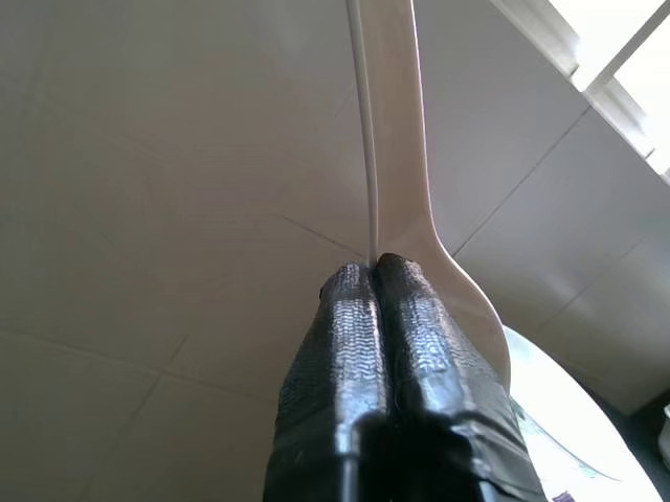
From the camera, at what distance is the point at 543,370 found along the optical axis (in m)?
0.420

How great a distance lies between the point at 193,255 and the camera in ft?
1.312

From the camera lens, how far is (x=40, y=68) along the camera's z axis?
0.298 meters

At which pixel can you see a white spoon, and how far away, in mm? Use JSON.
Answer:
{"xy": [402, 178], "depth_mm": 117}

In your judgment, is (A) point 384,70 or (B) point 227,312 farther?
(B) point 227,312

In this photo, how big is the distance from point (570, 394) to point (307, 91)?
37.8 cm

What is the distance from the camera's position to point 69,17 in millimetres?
284

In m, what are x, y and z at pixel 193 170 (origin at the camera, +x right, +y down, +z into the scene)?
(-0.120, -0.064, 0.357)

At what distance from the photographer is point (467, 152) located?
15.54 inches

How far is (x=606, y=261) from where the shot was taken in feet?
1.676

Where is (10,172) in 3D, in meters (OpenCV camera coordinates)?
(-0.255, -0.059, 0.332)

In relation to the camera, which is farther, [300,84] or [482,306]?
[300,84]

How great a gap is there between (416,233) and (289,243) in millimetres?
298

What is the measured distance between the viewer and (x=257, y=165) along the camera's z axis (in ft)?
1.195

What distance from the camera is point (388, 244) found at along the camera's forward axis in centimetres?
11.9

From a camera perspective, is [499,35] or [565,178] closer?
[499,35]

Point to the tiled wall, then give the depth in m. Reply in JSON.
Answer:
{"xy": [158, 210], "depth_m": 0.371}

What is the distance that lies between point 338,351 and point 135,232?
363mm

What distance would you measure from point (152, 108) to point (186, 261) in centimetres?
14.4
